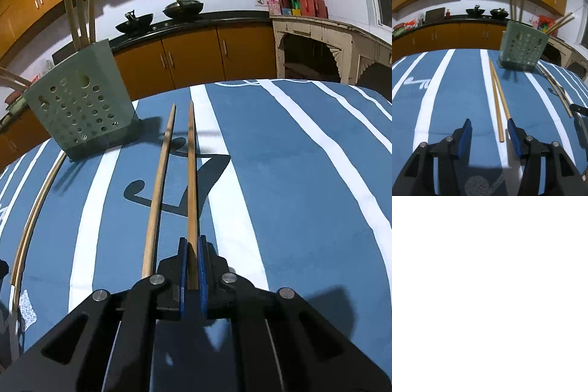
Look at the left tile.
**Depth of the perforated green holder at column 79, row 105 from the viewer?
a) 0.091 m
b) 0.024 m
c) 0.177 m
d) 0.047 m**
c

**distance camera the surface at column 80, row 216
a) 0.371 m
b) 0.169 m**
b

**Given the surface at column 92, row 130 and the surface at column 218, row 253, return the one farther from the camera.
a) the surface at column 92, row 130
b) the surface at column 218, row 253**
a

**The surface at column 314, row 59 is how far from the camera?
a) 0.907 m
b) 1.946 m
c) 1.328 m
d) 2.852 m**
a

